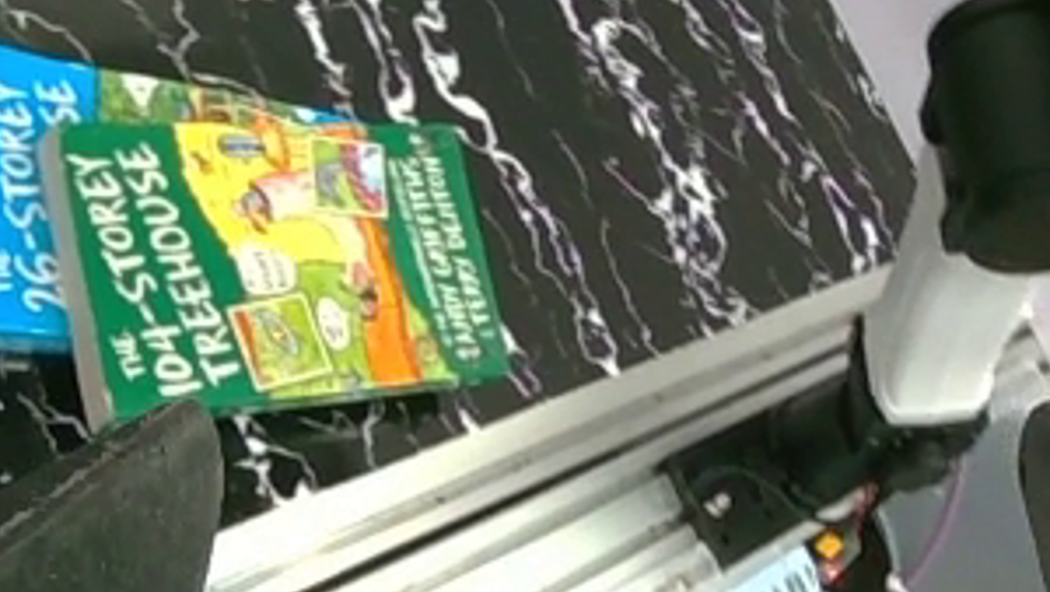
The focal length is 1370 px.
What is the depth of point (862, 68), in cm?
105.9
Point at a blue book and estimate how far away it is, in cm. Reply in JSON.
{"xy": [5, 299], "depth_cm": 54.5}
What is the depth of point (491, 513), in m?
0.680
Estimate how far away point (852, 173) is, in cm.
99.2
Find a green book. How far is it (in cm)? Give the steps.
Pixel: (278, 264)
Edge pixels: (60, 277), (481, 237)
Apparent size = √((481 − 60)² + (277 − 237)²) = 423 px
True size ≈ 20.0 cm
Distance = focal length × true size ÷ apparent size = 1370 × 20.0 ÷ 423 = 64.8 cm
